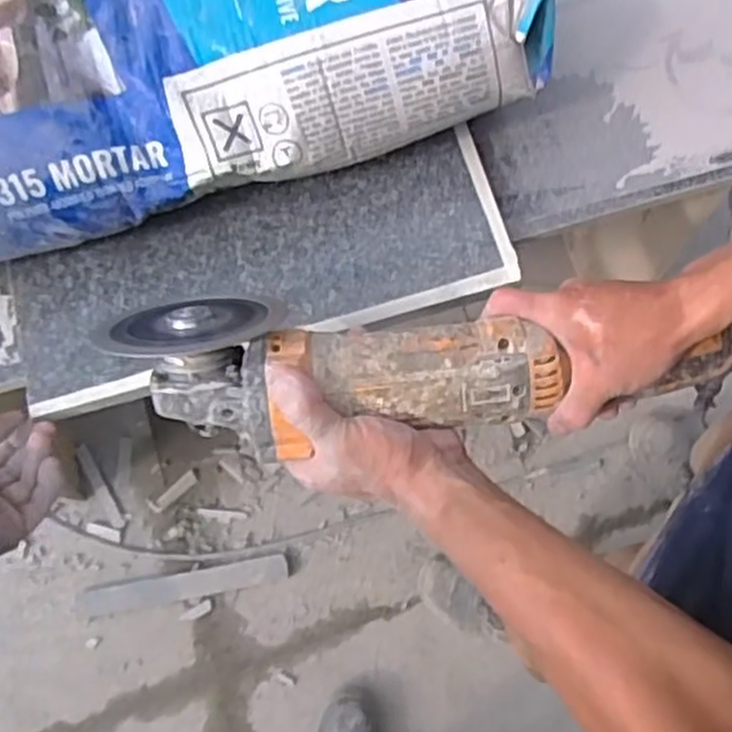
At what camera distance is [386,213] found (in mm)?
603

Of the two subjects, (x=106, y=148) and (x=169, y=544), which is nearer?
(x=106, y=148)

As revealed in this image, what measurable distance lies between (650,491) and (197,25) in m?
1.054

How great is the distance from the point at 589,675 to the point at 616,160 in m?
0.420

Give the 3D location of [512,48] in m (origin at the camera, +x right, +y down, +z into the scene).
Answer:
(0.104, -0.218, 0.514)

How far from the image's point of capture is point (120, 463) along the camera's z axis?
4.428ft

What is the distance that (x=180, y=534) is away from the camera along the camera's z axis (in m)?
1.310

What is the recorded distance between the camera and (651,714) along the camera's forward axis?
346 mm

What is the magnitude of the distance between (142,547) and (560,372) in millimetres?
1018

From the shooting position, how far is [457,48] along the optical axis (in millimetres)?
508

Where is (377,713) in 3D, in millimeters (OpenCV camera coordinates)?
(30, 550, 1229)

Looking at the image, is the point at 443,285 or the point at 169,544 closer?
the point at 443,285

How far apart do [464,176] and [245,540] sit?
863 millimetres

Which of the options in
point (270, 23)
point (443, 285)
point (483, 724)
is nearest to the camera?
point (270, 23)

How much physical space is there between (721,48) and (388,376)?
44.2 cm

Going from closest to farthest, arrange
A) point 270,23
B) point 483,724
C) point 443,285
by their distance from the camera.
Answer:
point 270,23
point 443,285
point 483,724

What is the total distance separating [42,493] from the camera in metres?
0.566

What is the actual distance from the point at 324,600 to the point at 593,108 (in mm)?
922

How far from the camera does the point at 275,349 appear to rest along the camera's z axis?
0.457m

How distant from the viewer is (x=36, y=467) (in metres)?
0.567

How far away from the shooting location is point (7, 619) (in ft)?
4.273

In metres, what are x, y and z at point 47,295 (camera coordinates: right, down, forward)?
(-0.232, -0.053, 0.611)
